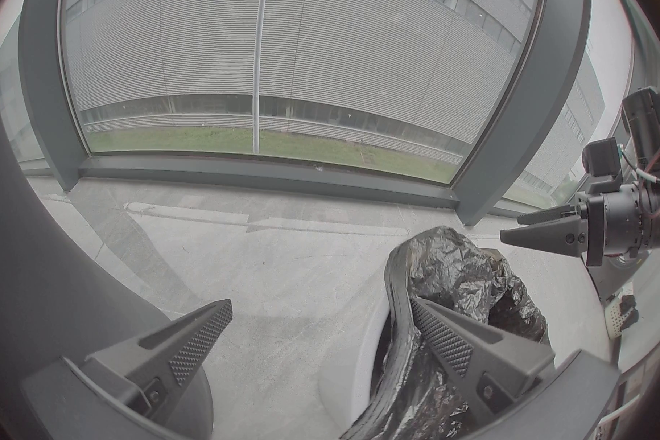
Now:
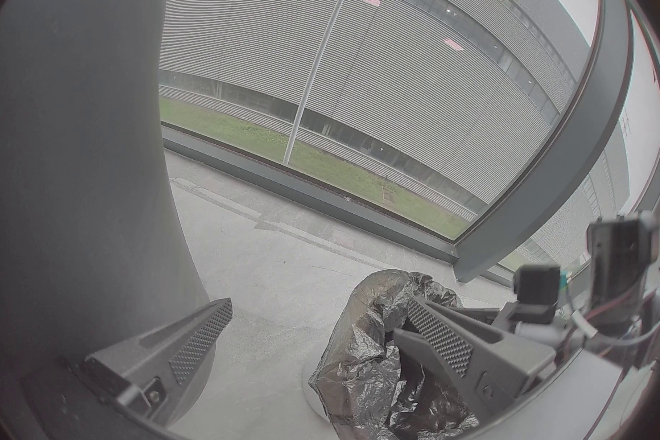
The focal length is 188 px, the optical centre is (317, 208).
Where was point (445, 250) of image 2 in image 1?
[443, 196]
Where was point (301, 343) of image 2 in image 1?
[308, 354]
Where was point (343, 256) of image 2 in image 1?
[331, 236]
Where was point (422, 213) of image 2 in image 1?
[408, 162]
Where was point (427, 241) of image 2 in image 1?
[422, 192]
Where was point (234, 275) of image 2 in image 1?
[208, 296]
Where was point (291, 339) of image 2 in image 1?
[295, 352]
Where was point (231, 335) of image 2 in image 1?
[224, 368]
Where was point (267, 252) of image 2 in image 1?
[241, 257]
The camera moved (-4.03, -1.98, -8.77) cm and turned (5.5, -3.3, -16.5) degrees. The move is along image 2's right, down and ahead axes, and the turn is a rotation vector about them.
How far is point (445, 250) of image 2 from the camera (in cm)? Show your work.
In image 1: (443, 196)
Lens distortion: too large to triangulate
Depth ≈ 62.8 cm
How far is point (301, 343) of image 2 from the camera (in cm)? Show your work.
In image 1: (308, 354)
Lens distortion: too large to triangulate
Depth ≈ 33.1 cm
